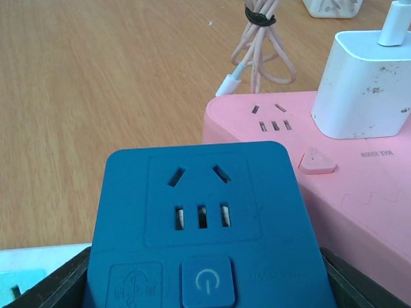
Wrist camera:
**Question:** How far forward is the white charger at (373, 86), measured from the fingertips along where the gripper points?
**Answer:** 5.6 cm

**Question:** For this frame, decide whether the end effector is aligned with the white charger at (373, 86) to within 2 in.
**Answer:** No

